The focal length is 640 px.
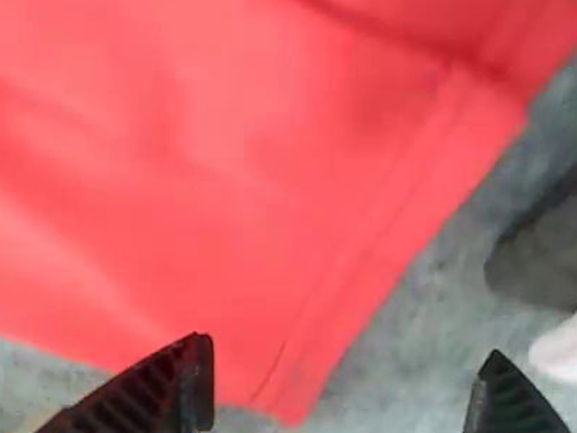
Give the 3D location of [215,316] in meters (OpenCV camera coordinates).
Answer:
(-0.022, 0.030, 0.191)

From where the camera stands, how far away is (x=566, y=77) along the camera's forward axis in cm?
14.5

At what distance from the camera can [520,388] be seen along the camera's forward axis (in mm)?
110

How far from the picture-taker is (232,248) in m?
0.178

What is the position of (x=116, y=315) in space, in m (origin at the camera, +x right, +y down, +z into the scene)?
(-0.053, 0.030, 0.194)

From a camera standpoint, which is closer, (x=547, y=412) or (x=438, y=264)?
(x=547, y=412)

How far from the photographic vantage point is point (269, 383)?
0.203 metres

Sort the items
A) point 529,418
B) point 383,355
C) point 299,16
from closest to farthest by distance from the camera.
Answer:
point 529,418 < point 299,16 < point 383,355

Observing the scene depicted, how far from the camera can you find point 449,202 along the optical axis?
15.6 centimetres

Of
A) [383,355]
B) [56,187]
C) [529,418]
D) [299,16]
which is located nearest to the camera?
[529,418]

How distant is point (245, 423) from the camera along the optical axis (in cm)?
23.2

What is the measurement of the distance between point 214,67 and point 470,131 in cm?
5.8

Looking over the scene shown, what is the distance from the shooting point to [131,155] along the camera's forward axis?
0.532 ft

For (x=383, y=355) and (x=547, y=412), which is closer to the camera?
(x=547, y=412)

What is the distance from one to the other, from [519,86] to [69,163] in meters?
0.110

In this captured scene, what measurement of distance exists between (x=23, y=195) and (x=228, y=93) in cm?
6.7

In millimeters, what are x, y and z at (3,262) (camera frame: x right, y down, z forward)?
(-85, 14, 188)

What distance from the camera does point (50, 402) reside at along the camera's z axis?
23.5 centimetres

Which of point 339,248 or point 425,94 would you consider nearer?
point 425,94

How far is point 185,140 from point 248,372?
0.271 ft

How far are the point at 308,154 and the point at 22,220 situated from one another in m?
0.082

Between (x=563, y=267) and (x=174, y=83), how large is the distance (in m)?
0.098

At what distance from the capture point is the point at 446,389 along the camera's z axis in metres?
0.211
